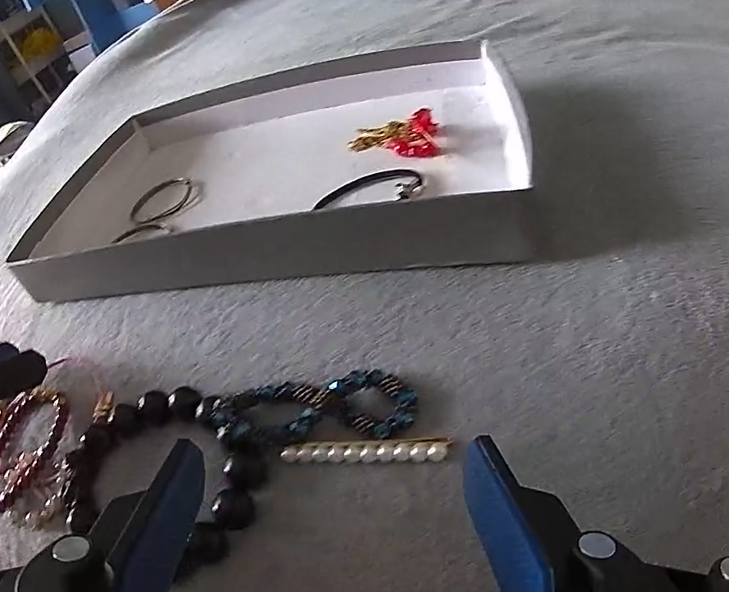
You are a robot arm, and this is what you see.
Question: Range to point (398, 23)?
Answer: I'd estimate 49.7 centimeters.

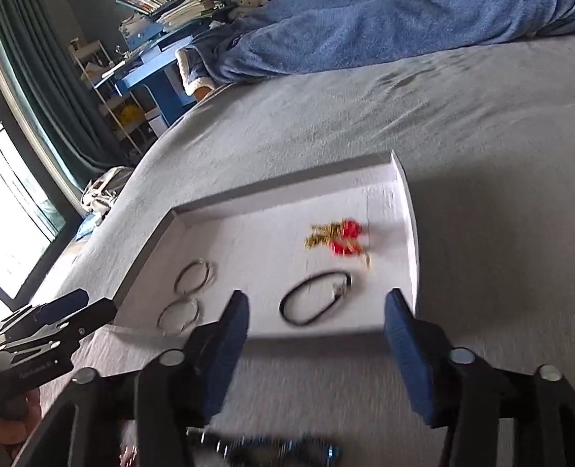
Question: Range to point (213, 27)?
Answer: I'd estimate 107.3 centimeters.

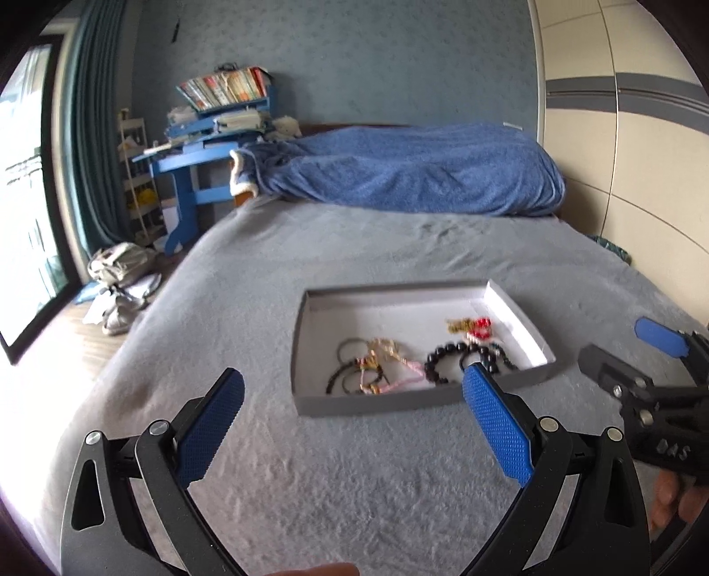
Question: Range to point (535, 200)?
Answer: I'd estimate 84.6 centimeters.

